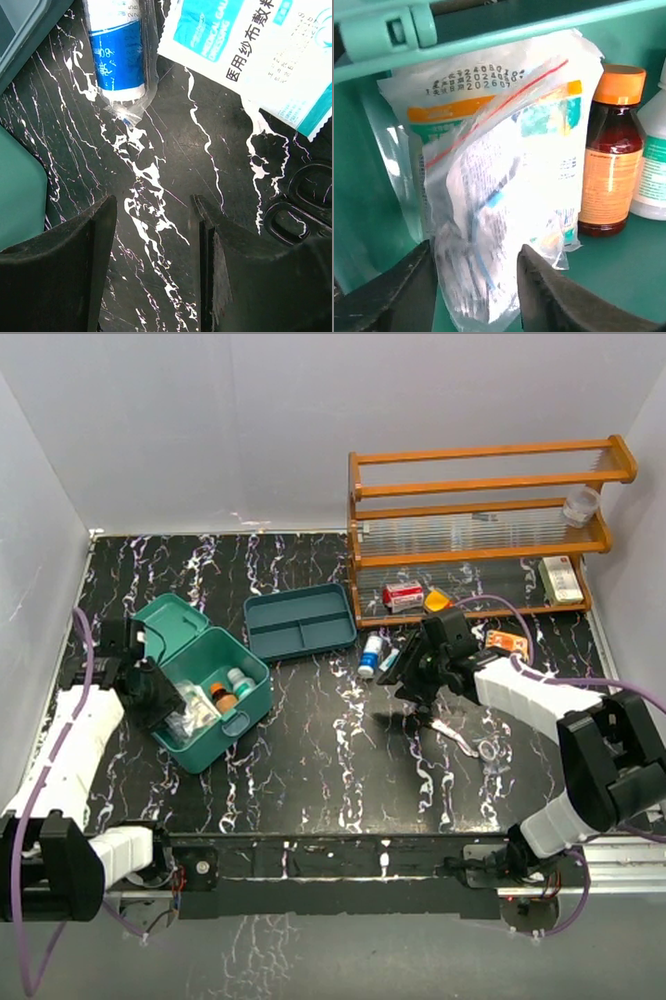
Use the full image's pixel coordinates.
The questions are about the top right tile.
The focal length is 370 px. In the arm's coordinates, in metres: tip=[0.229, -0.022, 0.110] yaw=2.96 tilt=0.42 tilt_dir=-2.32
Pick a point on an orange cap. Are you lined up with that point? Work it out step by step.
Orange cap: at (619, 86)
Going straight down, the gripper lands at: (476, 248)
Offset right in the image ≈ 0.093 m
Offset up in the image ≈ 0.050 m
Image right, in the arm's axes = (cos(yaw), sin(yaw)) = (cos(2.96), sin(2.96)) = (-0.984, 0.181)
Image up, in the arm's axes = (-sin(yaw), cos(yaw)) = (-0.181, -0.984)
Move = offset right × image right + offset up × image up = 0.093 × (-0.984, 0.181) + 0.050 × (-0.181, -0.984) = (-0.101, -0.032) m
Goal = tip + move = (0.229, -0.022) + (-0.101, -0.032) = (0.128, -0.054) m
Distance to move = √((-0.101)² + (-0.032)²) = 0.106 m
Lined up (within 0.02 m)? 0.106 ≥ 0.02, so no
